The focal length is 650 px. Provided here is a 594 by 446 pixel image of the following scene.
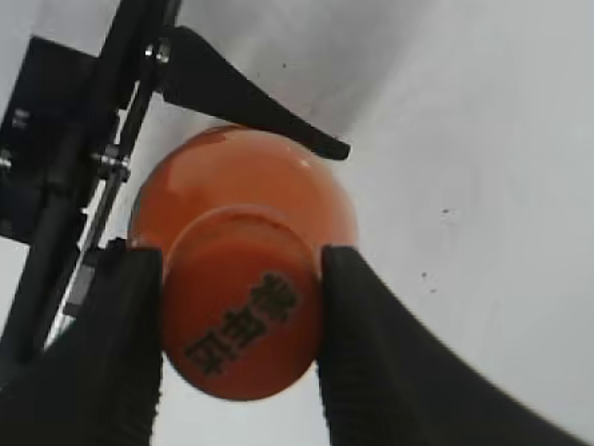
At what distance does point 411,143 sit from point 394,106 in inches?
0.85

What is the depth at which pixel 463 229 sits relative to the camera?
355 millimetres

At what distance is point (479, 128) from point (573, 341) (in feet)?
0.404

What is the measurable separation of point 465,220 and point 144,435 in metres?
0.278

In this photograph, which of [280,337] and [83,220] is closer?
[280,337]

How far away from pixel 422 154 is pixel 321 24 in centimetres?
8.6

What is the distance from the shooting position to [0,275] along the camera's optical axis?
1.130 feet

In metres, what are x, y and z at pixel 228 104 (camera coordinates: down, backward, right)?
(-0.039, -0.213, -0.022)

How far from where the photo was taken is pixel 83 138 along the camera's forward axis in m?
0.184

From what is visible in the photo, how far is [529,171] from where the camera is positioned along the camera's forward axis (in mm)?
352

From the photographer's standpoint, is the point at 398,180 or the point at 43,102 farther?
the point at 398,180

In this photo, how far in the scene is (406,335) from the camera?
0.296ft

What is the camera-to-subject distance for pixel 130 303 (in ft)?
0.312

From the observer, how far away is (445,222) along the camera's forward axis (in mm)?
354

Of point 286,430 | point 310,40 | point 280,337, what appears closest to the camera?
point 280,337

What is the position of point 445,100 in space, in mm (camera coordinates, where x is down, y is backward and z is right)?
(-64, -344, 77)

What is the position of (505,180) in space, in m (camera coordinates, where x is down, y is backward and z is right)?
(-0.023, -0.352, 0.108)

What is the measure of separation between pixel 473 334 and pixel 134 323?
30.0 cm

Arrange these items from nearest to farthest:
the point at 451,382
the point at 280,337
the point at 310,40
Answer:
the point at 451,382 < the point at 280,337 < the point at 310,40

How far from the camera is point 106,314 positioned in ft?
0.303

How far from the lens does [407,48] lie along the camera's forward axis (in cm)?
33.9

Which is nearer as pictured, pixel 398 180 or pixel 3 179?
pixel 3 179

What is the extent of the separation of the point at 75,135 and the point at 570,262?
27.6 centimetres
